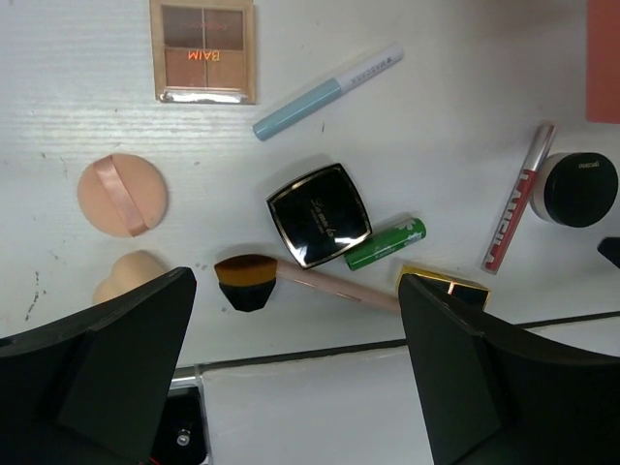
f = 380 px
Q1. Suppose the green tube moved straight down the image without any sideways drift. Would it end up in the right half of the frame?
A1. yes

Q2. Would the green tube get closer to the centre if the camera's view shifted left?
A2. no

